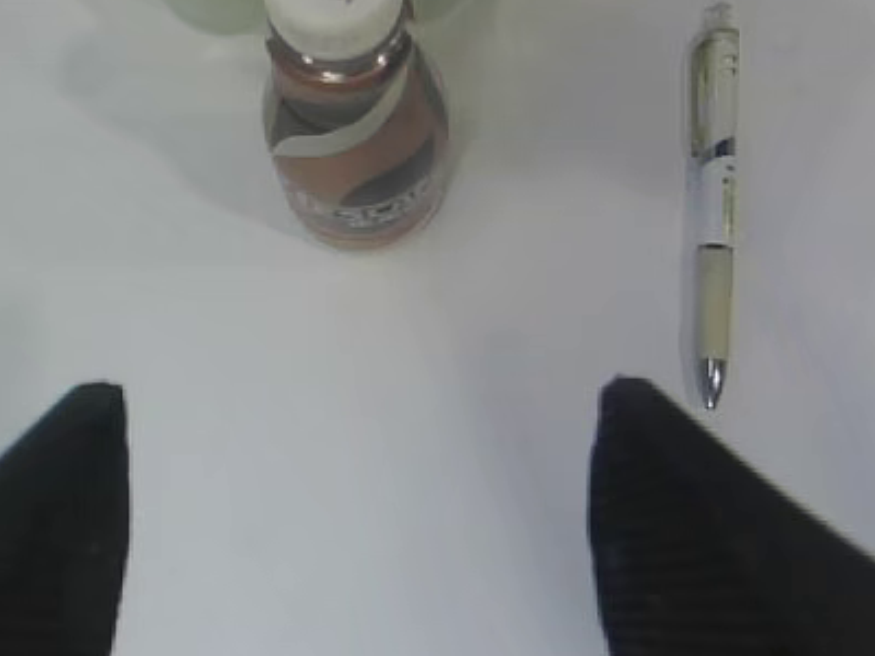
Prompt: Please say whether the silver pen @ column 718, row 51 lies to the right of the robot's hand. Return a boolean.
Response: true

Prompt: the depth at the coffee bottle? I need it in centimeters.
Response: The depth of the coffee bottle is 27.5 cm.

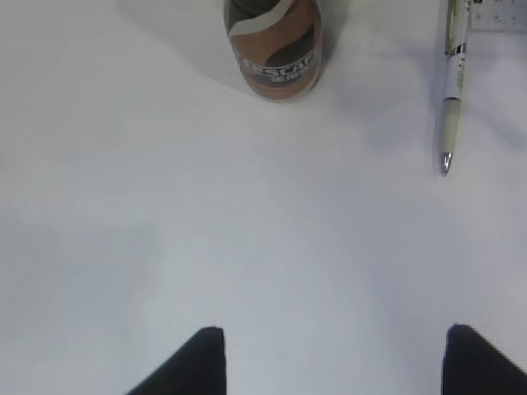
Prompt: Please say whether the silver pen @ column 445, row 143 lies to the right of the robot's hand. Return a boolean.
Response: true

Prompt: the depth at the coffee bottle? I need it in centimeters.
Response: The depth of the coffee bottle is 27.0 cm.

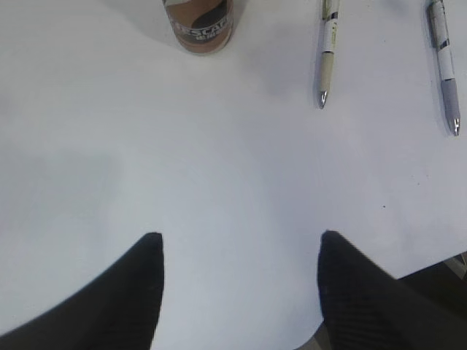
Prompt: Please say whether the silver pen @ column 436, row 14 lies to the right of the robot's hand. Return a boolean.
Response: true

Prompt: the depth at the coffee? I need it in centimeters.
Response: The depth of the coffee is 28.2 cm.

